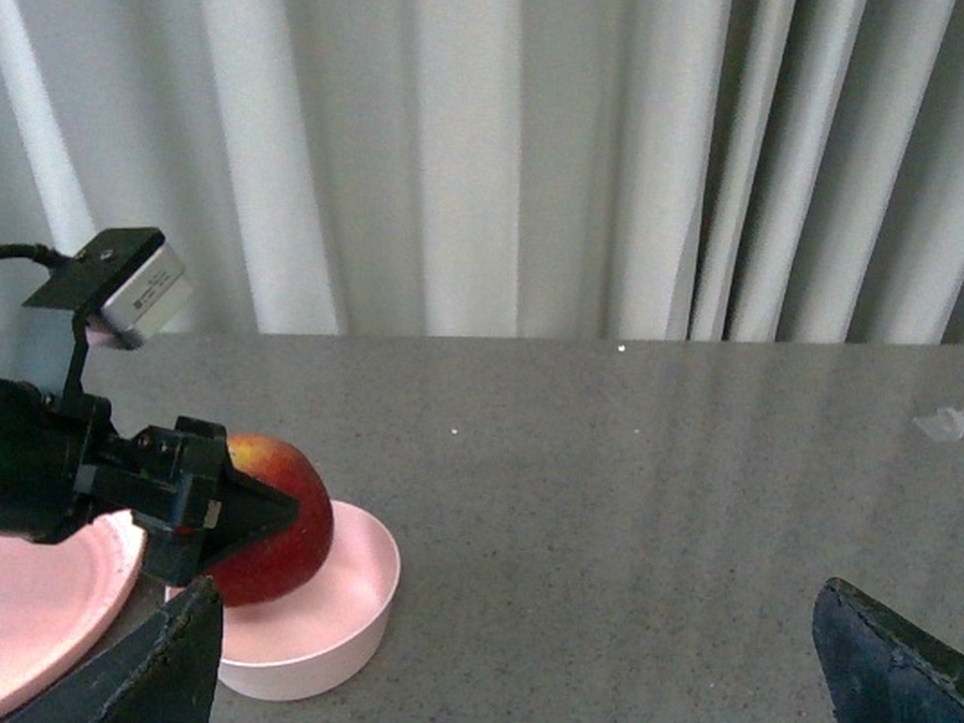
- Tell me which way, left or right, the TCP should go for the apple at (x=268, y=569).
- Left
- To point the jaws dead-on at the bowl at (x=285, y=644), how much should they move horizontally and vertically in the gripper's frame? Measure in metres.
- 0.104 metres to the left, 0.223 metres down
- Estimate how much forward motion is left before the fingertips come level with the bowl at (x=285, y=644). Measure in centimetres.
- 20.5 centimetres
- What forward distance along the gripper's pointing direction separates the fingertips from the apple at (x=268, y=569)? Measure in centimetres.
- 19.5 centimetres
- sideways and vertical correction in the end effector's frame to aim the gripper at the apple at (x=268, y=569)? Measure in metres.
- 0.102 metres to the left, 0.161 metres down
